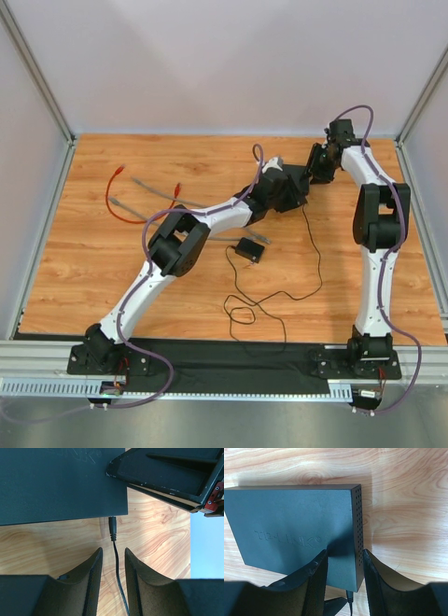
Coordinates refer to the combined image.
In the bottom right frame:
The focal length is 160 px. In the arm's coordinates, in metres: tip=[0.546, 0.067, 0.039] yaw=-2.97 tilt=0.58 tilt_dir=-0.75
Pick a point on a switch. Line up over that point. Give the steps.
Switch: at (294, 526)
Spot straight below the gripper: (345, 552)
Error right in the image ~ -0.051 m
Error up in the image ~ 0.019 m
Image right, in the arm's axes = (cos(yaw), sin(yaw)) = (cos(-2.97), sin(-2.97)) = (-0.985, -0.171)
Image up, in the arm's axes = (-sin(yaw), cos(yaw)) = (0.171, -0.985)
Move = error right * image right + error up * image up = -0.051 * (-0.985, -0.171) + 0.019 * (0.171, -0.985) = (0.053, -0.010) m
Target = tip + move = (0.546, 0.067) + (0.053, -0.010) = (0.599, 0.057) m
Distance to move = sqrt(0.053**2 + (-0.010)**2) = 0.054 m
Already lined up (within 0.02 m)? 0.054 >= 0.02, so no
